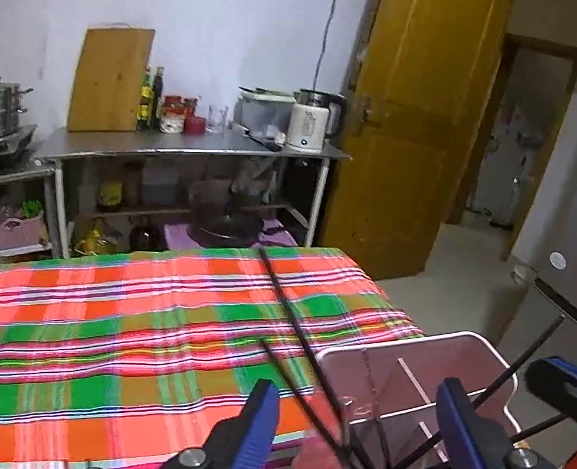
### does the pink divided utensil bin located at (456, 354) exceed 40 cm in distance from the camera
no

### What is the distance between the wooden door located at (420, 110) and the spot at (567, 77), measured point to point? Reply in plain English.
Measured in 3D, the distance from the wooden door located at (420, 110) to the spot at (567, 77) is 200.2 cm.

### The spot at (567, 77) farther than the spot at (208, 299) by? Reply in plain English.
The camera's distance to the spot at (567, 77) is greater than its distance to the spot at (208, 299) by 175.9 cm.

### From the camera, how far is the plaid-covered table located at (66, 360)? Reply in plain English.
The plaid-covered table located at (66, 360) sits 33.3 cm from the camera.

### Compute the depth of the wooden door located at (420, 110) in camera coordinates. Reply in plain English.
The z-distance from the camera to the wooden door located at (420, 110) is 158.6 cm.

